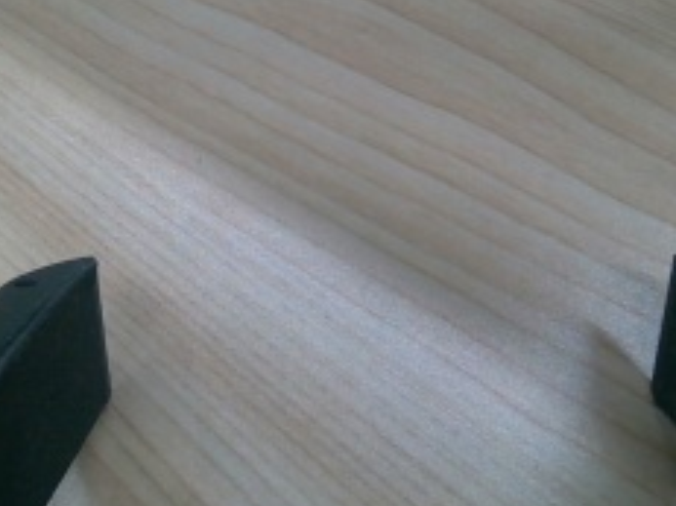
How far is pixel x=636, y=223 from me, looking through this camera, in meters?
0.121 meters
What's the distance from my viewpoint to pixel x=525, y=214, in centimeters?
12.1 centimeters
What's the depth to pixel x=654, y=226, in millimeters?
121 millimeters
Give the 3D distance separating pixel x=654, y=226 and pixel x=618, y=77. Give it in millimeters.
37 millimeters
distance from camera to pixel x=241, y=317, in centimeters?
11.0 centimeters
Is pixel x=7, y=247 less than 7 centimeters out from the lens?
no
